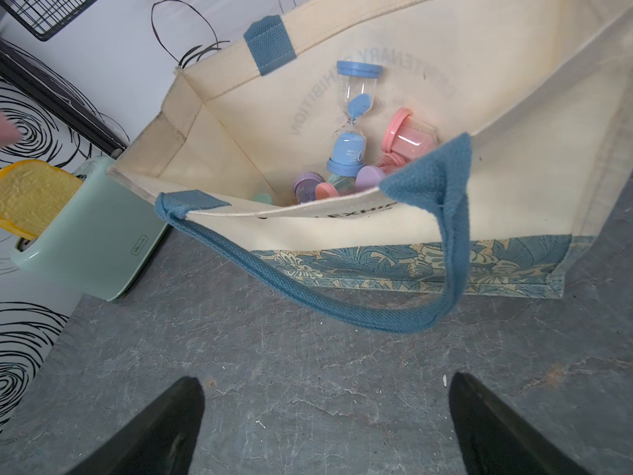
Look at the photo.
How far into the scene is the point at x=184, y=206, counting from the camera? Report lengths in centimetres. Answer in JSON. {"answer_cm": 18.4}
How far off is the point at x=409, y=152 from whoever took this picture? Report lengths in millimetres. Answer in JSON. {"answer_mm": 274}
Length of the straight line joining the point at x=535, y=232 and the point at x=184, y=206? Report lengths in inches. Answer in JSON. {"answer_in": 9.6}
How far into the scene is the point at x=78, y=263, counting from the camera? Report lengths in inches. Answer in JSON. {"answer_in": 18.6}
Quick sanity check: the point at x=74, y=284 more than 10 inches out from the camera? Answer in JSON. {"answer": true}
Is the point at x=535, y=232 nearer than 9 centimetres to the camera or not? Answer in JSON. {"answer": false}
